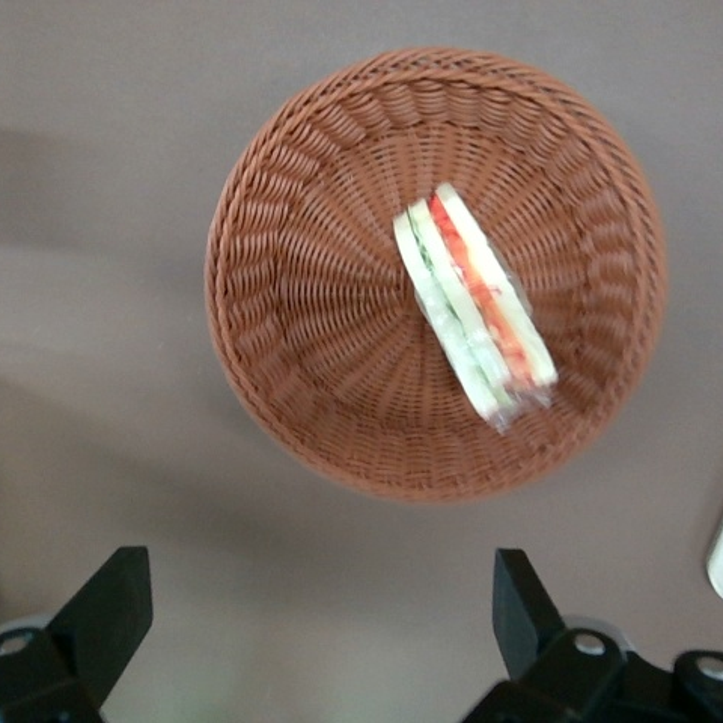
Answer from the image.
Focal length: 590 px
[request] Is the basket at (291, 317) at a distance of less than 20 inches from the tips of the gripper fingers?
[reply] yes
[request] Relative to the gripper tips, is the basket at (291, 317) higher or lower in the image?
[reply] higher
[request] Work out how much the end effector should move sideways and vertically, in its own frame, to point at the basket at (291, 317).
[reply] 1.8 inches left, 1.8 inches up
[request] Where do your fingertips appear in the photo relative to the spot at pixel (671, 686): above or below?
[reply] above
